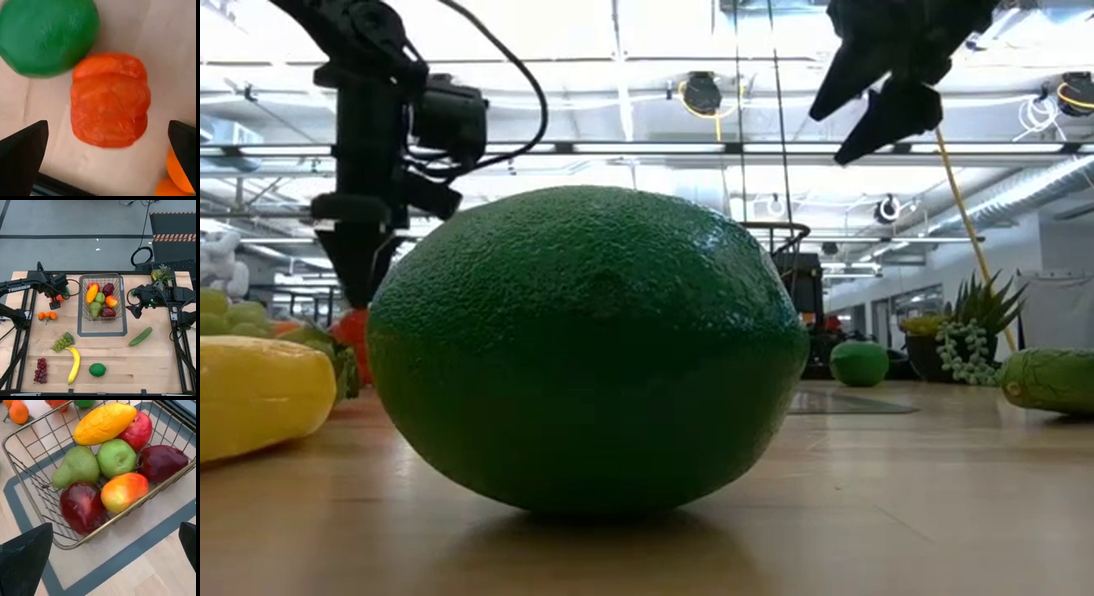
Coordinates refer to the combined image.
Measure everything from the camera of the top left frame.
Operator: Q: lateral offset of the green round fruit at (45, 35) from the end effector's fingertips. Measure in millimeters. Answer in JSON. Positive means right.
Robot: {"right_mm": -41}
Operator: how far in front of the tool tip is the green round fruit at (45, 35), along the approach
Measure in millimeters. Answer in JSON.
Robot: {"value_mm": 23}
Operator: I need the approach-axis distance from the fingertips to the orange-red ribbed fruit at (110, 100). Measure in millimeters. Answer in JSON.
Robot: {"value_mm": 9}
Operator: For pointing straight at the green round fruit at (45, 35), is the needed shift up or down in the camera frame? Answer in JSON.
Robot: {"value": "up"}
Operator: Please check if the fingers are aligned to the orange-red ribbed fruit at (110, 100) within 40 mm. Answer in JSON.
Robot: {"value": true}
